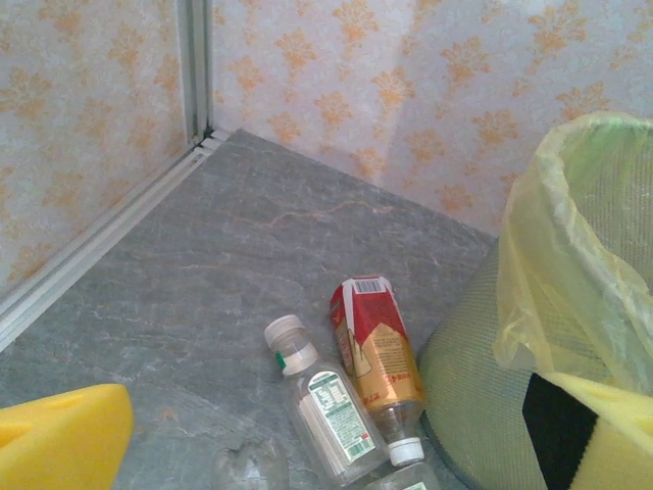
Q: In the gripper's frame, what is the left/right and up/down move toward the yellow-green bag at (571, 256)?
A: 126 mm to the right, 22 mm down
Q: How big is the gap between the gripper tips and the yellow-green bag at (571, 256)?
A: ~171 mm
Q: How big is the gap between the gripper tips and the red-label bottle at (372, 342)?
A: ~309 mm
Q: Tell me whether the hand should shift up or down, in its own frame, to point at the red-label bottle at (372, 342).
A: down
